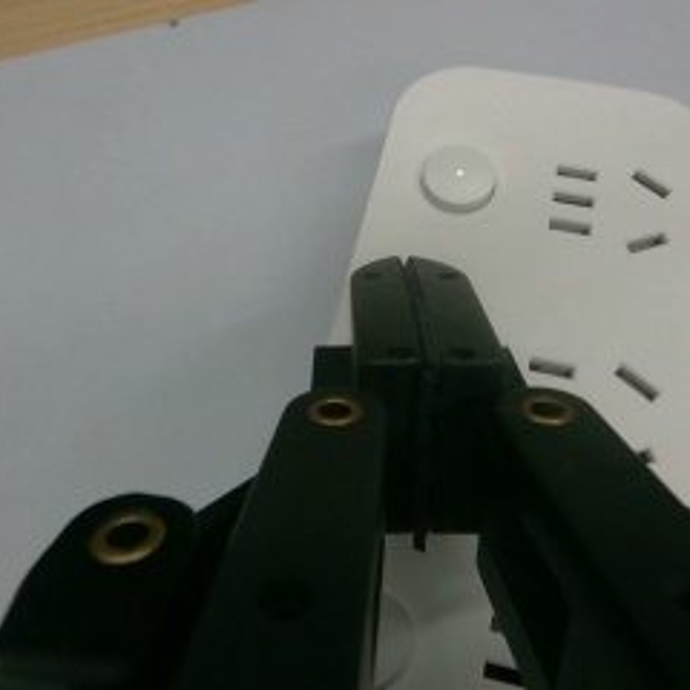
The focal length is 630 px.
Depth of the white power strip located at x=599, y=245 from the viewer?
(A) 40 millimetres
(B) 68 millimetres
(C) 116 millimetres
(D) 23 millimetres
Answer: C
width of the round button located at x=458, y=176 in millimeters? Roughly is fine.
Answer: 14 millimetres.
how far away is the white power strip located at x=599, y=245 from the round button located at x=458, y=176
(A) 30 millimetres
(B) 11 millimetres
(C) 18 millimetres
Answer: A
